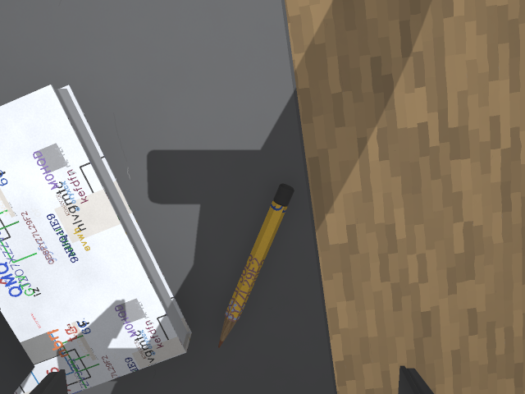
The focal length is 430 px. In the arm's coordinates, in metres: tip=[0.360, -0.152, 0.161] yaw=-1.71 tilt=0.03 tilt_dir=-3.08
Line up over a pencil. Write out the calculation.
Pencil: at (257, 258)
Spot straight below the gripper: (244, 244)
Error right in the picture ≈ 0.008 m
Error up in the picture ≈ -0.006 m
Picture right, in the arm's axes = (cos(yaw), sin(yaw)) = (cos(-1.71), sin(-1.71)) = (-0.139, -0.990)
Picture up, in the arm's axes = (-sin(yaw), cos(yaw)) = (0.990, -0.139)
Move = error right · picture right + error up · picture up = 0.008 · (-0.139, -0.990) + (-0.006) · (0.990, -0.139) = (-0.007, -0.007) m
Target = tip + move = (0.360, -0.152) + (-0.007, -0.007) = (0.353, -0.159) m
Length of the move = √((-0.007)² + (-0.007)²) = 0.010 m
Already lined up (within 0.02 m)? 0.010 < 0.02, so yes
